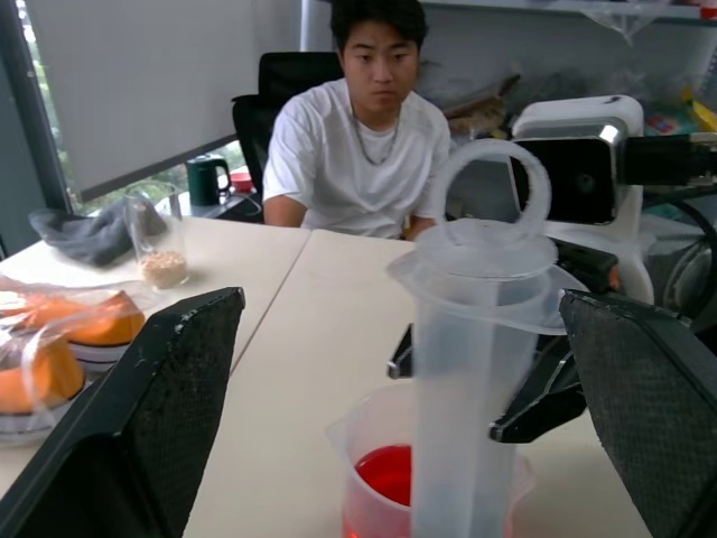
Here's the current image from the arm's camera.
[request] Which is closer to where the photo was taken from, the white shirt or the spot at (268, 307)?
[reply] spot at (268, 307)
